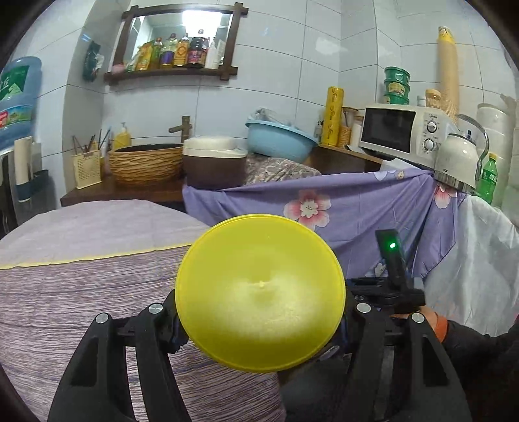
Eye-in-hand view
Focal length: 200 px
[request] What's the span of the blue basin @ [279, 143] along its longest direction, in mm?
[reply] 302
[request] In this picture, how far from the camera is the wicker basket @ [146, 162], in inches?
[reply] 24.2
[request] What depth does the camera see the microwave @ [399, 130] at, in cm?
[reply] 62.8
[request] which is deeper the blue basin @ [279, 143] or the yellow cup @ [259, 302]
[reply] blue basin
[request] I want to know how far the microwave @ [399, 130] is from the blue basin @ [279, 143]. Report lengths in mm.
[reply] 533
